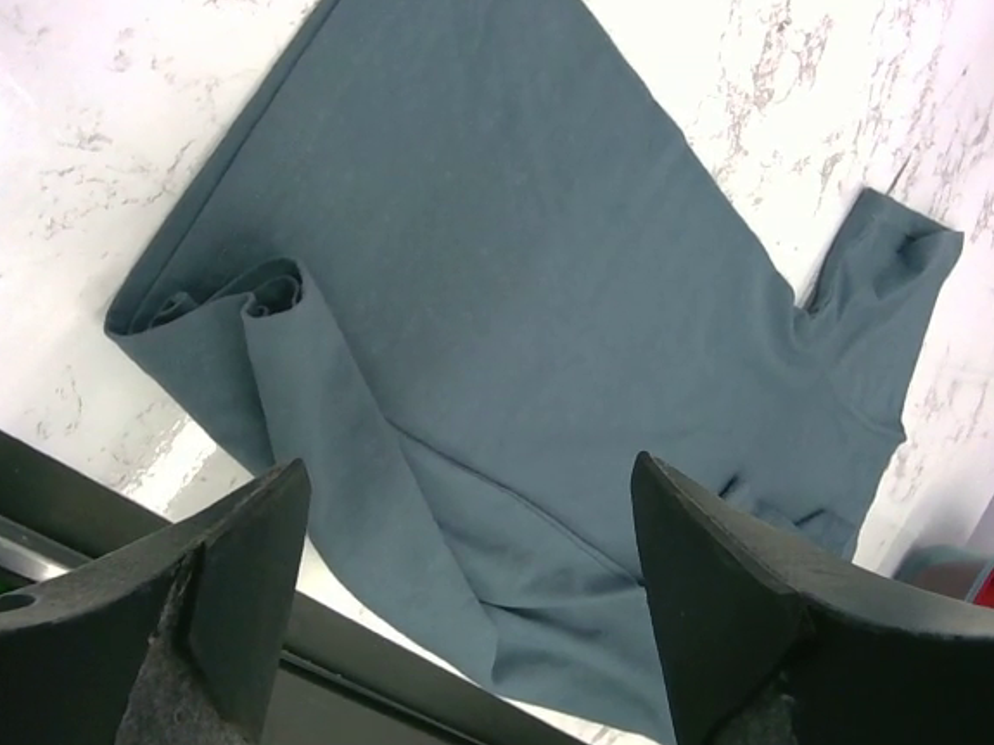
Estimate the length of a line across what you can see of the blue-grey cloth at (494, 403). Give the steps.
Real size ≈ 31.2 cm
Edge pixels: (365, 602), (676, 128)
Size in the image = √((676 - 365)² + (602 - 128)²) = 567 px
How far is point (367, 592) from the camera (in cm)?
32.8
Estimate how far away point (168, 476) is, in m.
0.283
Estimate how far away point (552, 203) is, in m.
0.355
